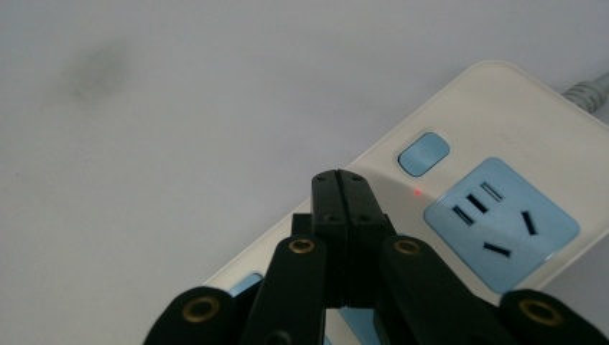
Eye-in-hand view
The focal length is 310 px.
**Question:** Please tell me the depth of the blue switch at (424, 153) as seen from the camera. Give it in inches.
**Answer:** 4.5 in

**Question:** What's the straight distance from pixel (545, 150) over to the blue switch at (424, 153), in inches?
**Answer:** 1.5 in

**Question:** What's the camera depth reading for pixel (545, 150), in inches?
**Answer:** 4.2 in

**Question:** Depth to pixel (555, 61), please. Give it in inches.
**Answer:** 5.6 in

